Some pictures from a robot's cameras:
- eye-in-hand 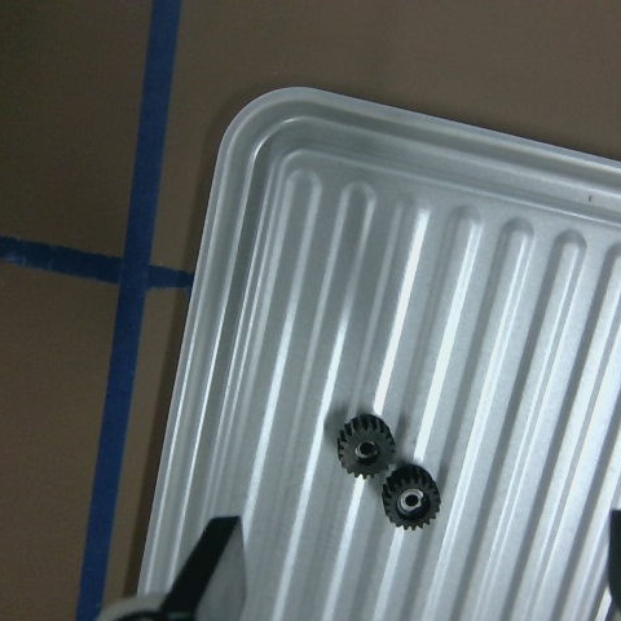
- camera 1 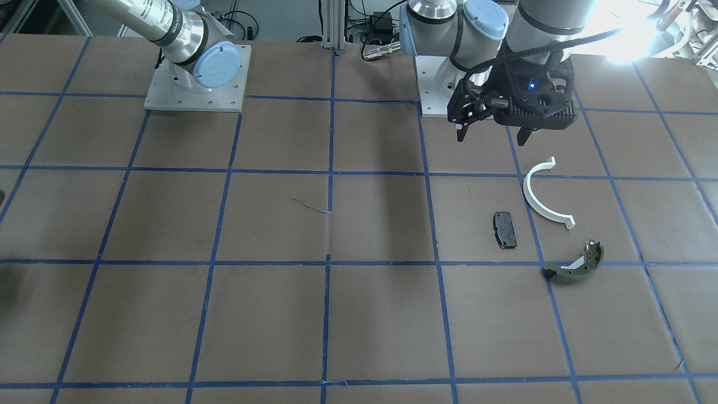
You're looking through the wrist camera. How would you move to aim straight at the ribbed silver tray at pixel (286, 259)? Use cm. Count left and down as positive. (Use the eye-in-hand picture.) 4.6, -6.9
